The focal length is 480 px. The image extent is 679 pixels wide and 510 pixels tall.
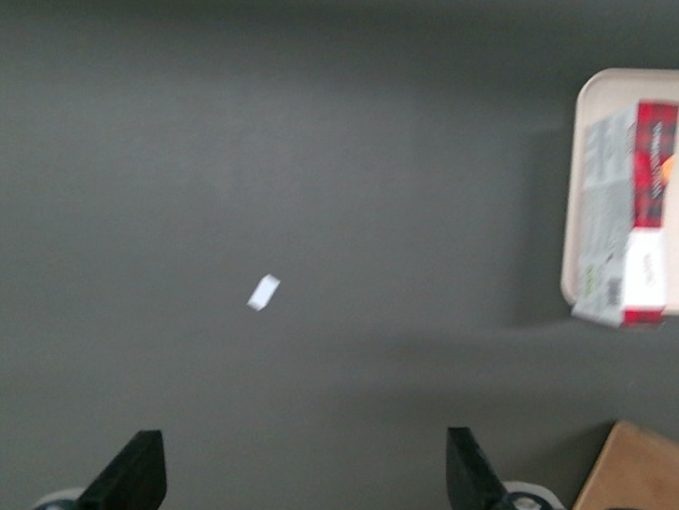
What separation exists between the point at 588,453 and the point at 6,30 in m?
0.832

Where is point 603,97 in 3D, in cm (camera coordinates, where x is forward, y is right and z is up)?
(54.4, 29.4, 17.4)

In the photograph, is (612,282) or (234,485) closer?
(612,282)

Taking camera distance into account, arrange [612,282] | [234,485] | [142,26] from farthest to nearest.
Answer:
[234,485] → [142,26] → [612,282]

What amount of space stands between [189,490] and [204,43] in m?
0.530

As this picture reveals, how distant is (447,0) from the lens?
0.538 m

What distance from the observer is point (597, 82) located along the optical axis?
0.543 metres

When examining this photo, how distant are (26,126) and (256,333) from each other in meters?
0.352

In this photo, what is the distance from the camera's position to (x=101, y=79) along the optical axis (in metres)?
0.547

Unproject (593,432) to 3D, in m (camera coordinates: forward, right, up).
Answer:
(0.572, 0.307, -0.214)

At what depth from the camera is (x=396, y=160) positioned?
1.809 ft

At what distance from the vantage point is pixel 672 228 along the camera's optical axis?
1.821 ft

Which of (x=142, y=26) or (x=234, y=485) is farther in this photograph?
(x=234, y=485)

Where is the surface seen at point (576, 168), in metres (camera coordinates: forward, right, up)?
(0.550, 0.268, 0.097)

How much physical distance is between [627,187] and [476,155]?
0.514ft

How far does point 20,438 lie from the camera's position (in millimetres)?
581

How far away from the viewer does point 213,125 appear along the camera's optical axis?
55.0cm

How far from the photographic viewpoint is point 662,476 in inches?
18.94

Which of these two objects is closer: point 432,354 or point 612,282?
point 612,282

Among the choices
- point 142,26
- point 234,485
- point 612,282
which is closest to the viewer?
point 612,282

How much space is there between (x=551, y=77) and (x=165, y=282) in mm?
496

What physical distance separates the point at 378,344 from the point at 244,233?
20.3 centimetres

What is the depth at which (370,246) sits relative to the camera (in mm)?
559
